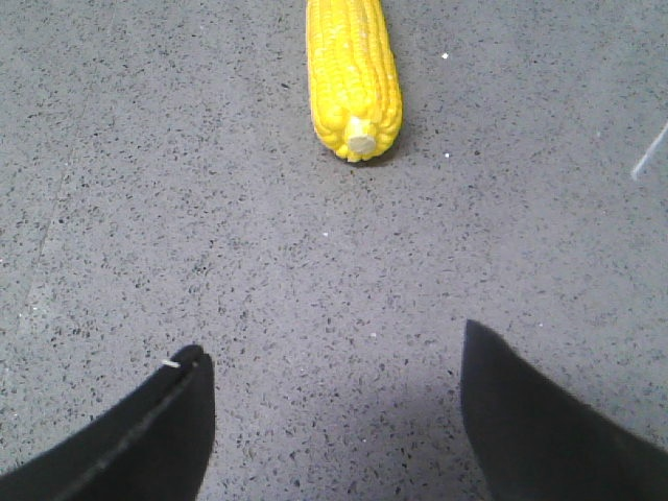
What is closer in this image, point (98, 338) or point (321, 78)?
point (98, 338)

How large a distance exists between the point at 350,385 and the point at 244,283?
0.07m

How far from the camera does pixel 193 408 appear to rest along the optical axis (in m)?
0.10

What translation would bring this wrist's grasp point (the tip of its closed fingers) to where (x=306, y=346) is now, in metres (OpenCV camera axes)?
(-0.015, 0.019, 0.127)

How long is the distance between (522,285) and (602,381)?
0.179ft

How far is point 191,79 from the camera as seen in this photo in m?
0.33

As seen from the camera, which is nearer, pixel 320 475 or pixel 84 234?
pixel 320 475

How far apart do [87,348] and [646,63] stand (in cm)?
37.1

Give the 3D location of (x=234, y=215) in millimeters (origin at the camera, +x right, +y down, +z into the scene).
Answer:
(-53, -12, 280)

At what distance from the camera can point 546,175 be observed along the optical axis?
0.956 feet

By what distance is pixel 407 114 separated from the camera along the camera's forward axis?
31.5cm

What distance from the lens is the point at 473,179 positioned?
29.1cm

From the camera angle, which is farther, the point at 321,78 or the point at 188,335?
the point at 321,78

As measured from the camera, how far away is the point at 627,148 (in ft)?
0.99

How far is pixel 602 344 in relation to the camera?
24.3 cm

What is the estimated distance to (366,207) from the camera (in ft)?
0.93

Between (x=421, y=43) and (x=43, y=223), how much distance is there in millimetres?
257

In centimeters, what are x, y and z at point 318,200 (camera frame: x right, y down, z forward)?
(-0.7, -2.1, 28.5)

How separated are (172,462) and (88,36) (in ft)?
1.13

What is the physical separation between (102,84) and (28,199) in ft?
0.30

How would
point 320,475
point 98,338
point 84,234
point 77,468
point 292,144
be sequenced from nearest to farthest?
point 77,468, point 320,475, point 98,338, point 84,234, point 292,144

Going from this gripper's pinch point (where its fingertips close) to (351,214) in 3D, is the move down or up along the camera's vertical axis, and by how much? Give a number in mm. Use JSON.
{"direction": "up", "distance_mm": 45}

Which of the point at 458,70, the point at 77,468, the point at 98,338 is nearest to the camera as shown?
the point at 77,468

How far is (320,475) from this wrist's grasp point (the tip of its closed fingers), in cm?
12.1

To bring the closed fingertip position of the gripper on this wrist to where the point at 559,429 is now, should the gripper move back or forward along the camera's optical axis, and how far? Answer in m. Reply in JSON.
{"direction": "back", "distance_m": 0.040}

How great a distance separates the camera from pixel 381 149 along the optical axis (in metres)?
0.28

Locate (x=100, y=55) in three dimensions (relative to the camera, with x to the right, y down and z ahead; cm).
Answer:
(-15.1, -12.0, 34.2)
